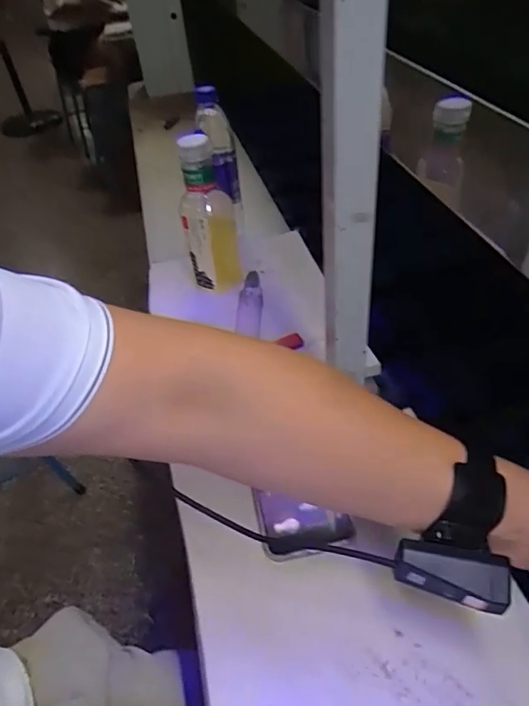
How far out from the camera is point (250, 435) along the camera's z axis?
0.325 meters

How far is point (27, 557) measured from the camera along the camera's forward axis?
49.72 inches

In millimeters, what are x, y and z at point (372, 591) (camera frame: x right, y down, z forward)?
(86, 190, 412)

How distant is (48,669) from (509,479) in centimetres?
42.4

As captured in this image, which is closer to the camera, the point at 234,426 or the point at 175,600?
the point at 234,426

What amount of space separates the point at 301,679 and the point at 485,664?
0.431 ft

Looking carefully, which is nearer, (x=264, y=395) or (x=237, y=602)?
(x=264, y=395)

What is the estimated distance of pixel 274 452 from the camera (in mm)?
327

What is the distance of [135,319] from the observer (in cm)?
32.1

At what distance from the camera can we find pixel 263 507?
46.0cm

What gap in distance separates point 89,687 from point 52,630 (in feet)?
0.309

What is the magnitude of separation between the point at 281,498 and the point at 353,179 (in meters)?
0.382

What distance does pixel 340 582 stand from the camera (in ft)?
1.380

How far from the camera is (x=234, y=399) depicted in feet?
1.060

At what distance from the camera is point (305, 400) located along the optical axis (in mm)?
334

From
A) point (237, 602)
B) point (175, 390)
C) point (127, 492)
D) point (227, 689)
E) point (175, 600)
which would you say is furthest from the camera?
point (127, 492)

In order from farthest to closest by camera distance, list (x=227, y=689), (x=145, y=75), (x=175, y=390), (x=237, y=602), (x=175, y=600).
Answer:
(x=145, y=75)
(x=175, y=600)
(x=237, y=602)
(x=227, y=689)
(x=175, y=390)

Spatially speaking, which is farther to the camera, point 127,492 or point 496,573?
point 127,492

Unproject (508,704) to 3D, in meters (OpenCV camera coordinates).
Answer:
(0.165, 0.238, 0.350)

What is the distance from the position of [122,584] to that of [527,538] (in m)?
1.045

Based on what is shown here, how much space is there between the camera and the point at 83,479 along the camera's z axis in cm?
136.9

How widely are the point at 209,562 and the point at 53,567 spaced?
0.983 m

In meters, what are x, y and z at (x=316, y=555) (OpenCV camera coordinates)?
(0.044, 0.171, 0.436)
